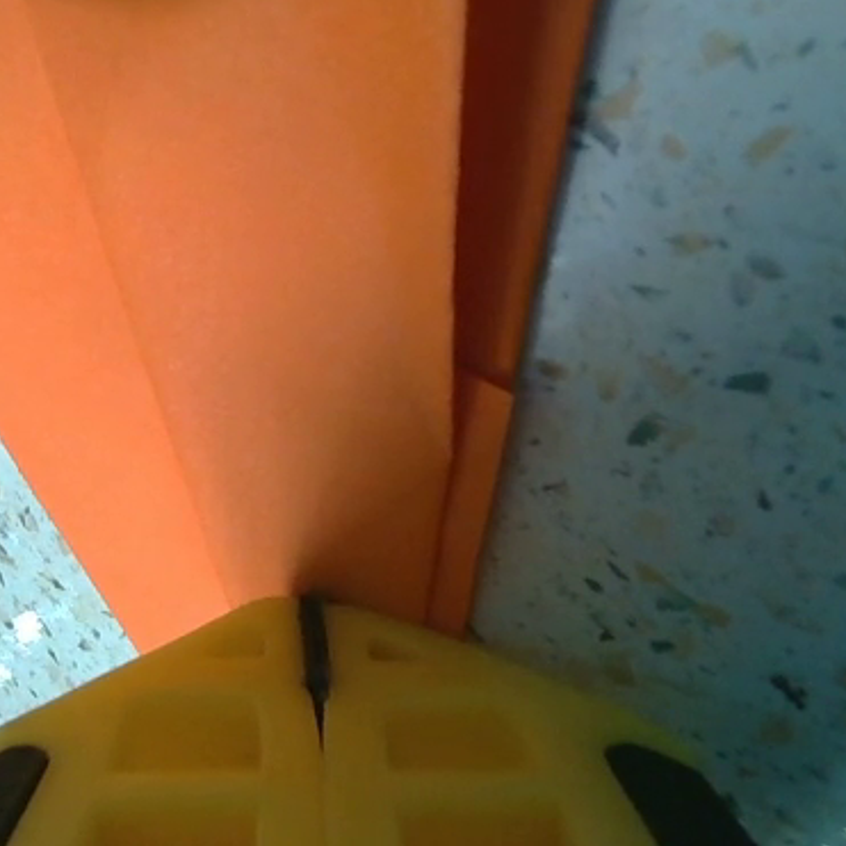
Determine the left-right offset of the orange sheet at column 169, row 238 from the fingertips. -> 1.4cm to the left
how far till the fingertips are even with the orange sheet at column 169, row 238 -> 0.7cm
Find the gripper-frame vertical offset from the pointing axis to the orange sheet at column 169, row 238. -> 4.3cm up
